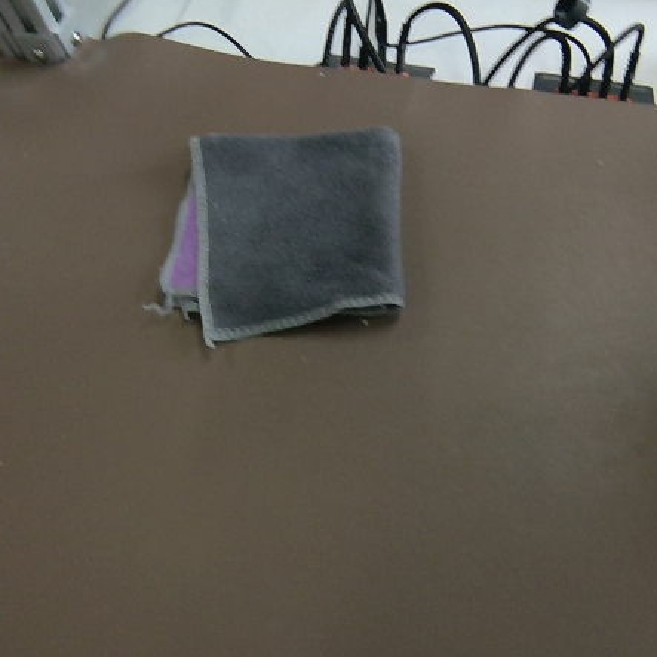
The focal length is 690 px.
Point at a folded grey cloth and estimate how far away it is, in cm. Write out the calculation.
Position in the image: (295, 230)
Opposite edges: (172, 243), (400, 232)
Size in the image = √((400 − 172)² + (243 − 232)²) = 228 px
Actual size ≈ 12.7 cm
Distance = focal length × actual size / size in the image = 690 × 12.7 / 228 = 38.4 cm
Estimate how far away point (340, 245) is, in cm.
37.0
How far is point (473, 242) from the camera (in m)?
0.38
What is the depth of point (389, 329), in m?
0.36
